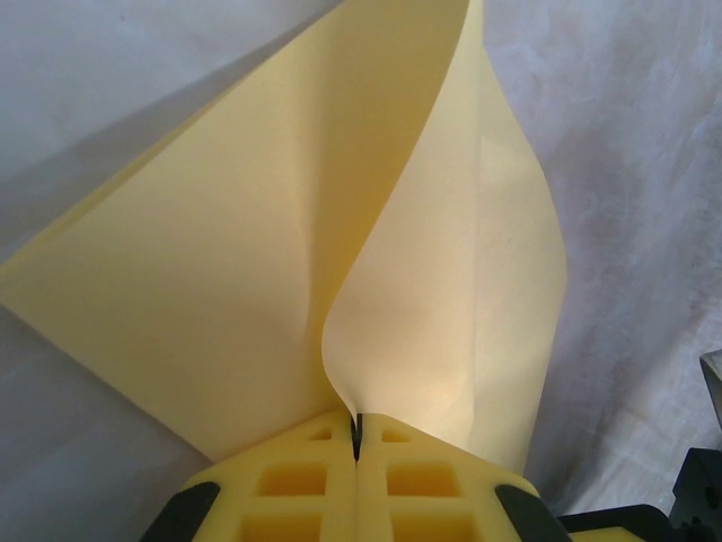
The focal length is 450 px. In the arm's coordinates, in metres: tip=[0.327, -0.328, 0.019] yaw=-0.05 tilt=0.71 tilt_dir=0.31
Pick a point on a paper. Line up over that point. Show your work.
Paper: pixel (369, 151)
Where the gripper would land: (352, 433)
Offset right in the picture ≈ 0.002 m
Offset up in the picture ≈ 0.058 m
Picture right, in the arm's axes = (cos(yaw), sin(yaw)) = (cos(-0.05), sin(-0.05)) = (0.999, -0.050)
Picture up, in the arm's axes = (-sin(yaw), cos(yaw)) = (0.050, 0.999)
Move = offset right × picture right + offset up × picture up = 0.002 × (0.999, -0.050) + 0.058 × (0.050, 0.999) = (0.005, 0.058) m
New position = tip + move = (0.327, -0.328) + (0.005, 0.058) = (0.332, -0.270) m
Distance to move = √(0.005² + 0.058²) = 0.058 m
Lined up already (within 0.02 m)? 0.058 ≥ 0.02, so no
